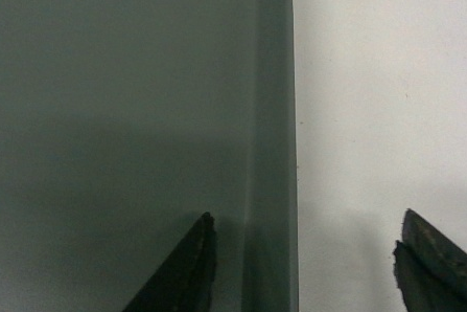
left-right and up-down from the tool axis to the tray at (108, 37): Left: 2.2 in / up: 1.3 in
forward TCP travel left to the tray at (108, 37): 1.8 in
